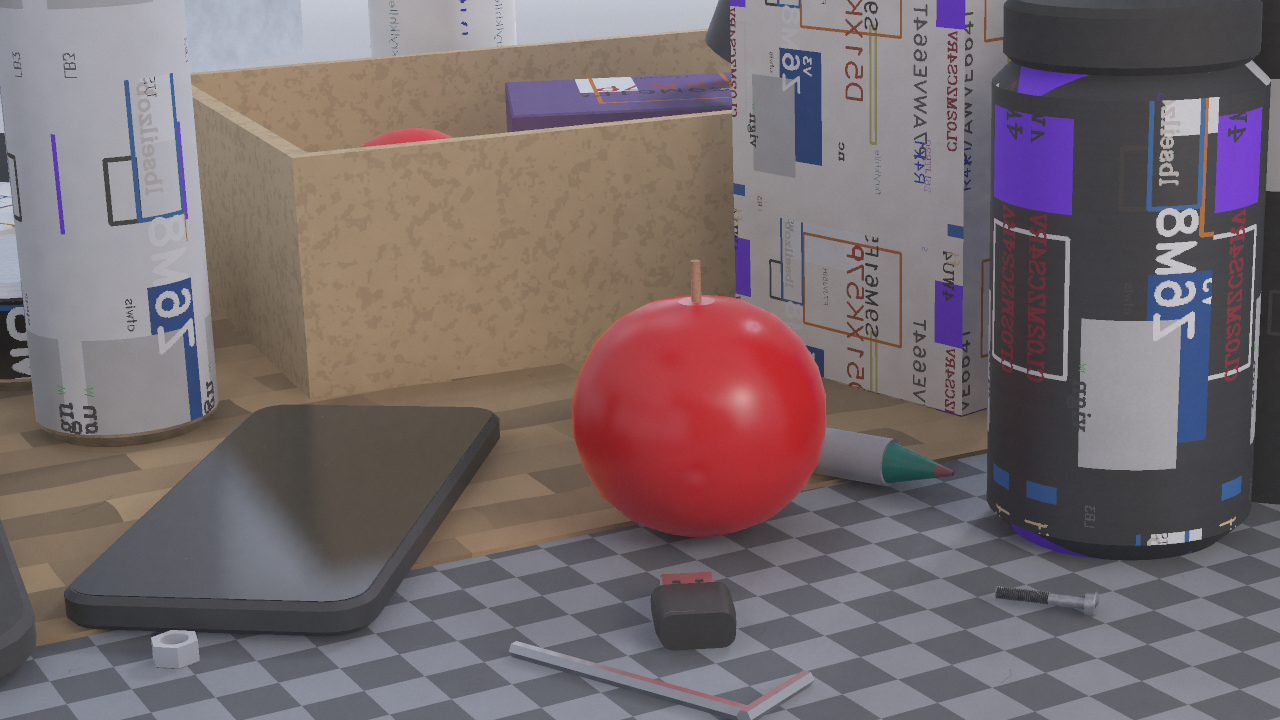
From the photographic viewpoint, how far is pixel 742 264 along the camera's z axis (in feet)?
2.296

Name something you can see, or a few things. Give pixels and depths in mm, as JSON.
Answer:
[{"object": "phone", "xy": [290, 523], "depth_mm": 546}, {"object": "plug", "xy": [693, 612], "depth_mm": 484}]

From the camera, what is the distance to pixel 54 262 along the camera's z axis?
2.037ft

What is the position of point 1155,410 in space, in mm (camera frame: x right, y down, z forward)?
(120, 12, 514)

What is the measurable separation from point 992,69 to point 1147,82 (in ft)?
0.411

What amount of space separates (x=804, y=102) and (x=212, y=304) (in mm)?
250

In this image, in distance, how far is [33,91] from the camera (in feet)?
1.996

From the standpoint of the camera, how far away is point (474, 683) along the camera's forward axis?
1.550 feet

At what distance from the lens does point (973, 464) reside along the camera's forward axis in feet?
1.978

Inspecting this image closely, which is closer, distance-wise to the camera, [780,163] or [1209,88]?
[1209,88]

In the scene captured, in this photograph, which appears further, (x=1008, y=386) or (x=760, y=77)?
(x=760, y=77)

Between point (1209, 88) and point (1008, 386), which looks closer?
point (1209, 88)

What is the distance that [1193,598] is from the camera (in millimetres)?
506

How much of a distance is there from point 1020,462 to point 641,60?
0.411m

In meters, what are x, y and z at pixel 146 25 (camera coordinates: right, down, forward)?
(-0.136, -0.092, 0.610)

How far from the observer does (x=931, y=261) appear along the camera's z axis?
636 mm

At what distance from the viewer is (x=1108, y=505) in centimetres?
52.1

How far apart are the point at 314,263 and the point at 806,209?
0.150 m
